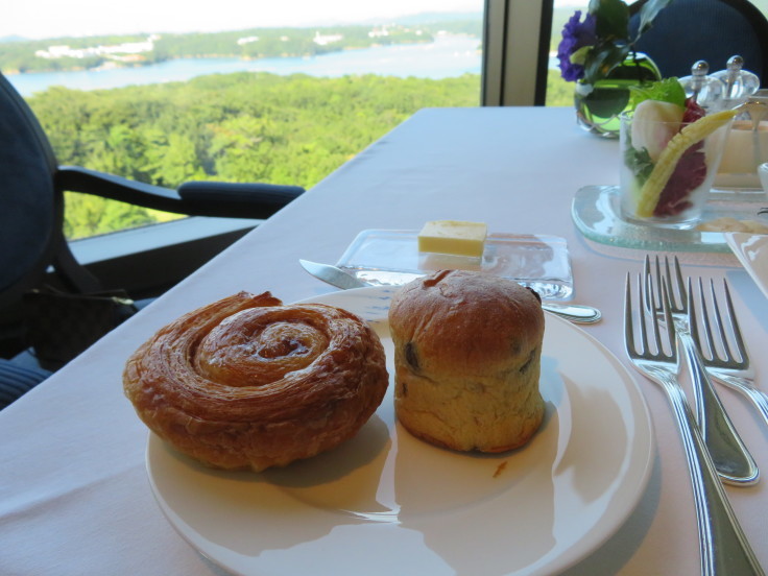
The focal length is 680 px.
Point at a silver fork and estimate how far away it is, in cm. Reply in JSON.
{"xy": [701, 468], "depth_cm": 26.0}
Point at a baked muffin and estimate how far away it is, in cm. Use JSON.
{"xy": [469, 360], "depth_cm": 27.5}
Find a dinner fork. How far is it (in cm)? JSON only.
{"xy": [701, 383], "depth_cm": 30.7}
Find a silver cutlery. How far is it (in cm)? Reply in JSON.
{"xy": [355, 282], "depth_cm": 41.6}
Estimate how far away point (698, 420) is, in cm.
29.1
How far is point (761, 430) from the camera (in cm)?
28.6
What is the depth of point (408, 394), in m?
0.30
